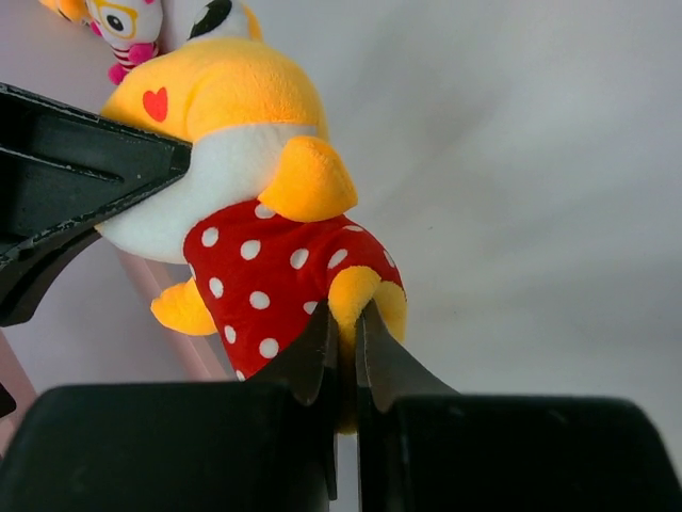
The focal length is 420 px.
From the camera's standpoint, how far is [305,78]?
16.5 cm

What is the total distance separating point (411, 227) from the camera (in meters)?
0.378

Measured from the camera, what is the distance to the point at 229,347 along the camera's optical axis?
155 millimetres

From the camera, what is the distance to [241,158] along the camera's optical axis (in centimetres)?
15.8

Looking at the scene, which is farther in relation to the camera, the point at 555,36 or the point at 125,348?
the point at 125,348

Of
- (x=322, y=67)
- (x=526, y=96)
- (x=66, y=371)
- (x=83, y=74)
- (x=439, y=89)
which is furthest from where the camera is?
(x=83, y=74)

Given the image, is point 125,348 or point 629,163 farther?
point 125,348

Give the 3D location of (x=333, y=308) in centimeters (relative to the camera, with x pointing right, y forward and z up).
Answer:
(-0.4, 12.5, -1.6)

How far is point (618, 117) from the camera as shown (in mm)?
224

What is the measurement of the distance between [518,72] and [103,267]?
65.7cm

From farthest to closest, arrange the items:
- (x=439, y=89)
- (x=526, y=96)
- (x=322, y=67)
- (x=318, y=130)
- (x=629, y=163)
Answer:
(x=322, y=67)
(x=439, y=89)
(x=526, y=96)
(x=629, y=163)
(x=318, y=130)

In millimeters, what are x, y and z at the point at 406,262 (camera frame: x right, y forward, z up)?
(58, 404, -6)

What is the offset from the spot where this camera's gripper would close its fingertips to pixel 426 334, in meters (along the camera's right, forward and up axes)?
(0.081, 0.278, -0.060)

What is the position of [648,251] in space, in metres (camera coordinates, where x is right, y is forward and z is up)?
(0.177, 0.241, 0.003)

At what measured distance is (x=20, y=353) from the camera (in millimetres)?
579

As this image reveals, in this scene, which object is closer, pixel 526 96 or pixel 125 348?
pixel 526 96

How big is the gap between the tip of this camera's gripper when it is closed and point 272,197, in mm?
51

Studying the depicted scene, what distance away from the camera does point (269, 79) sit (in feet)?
0.510

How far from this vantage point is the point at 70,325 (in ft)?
2.029

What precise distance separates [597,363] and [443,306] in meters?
0.133

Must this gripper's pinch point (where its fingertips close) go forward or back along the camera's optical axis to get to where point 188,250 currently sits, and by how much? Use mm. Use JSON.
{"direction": "forward", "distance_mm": 20}

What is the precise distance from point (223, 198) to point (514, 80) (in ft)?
0.653

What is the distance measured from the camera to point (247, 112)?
0.512 feet

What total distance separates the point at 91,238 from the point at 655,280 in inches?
12.16

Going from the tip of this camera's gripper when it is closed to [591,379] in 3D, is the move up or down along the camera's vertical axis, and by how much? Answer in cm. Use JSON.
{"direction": "down", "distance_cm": 7.2}

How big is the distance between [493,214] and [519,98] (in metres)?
0.084

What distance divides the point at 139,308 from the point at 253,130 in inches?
24.13
